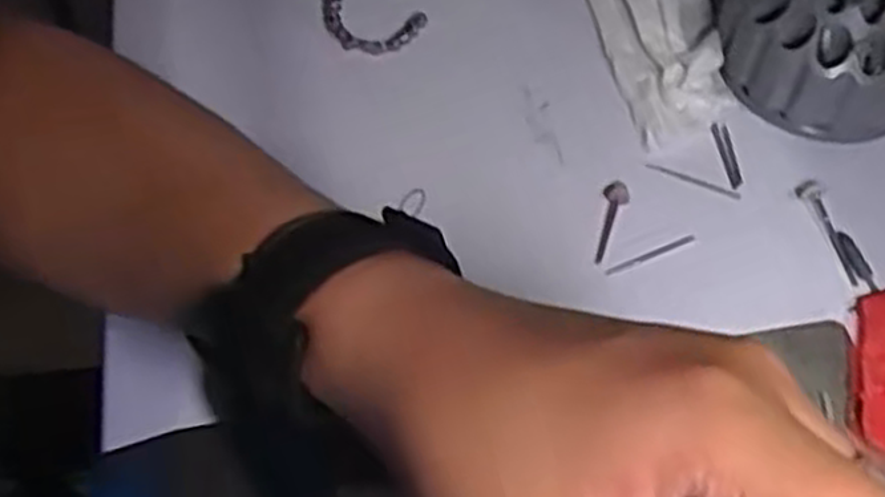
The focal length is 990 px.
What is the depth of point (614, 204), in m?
0.43
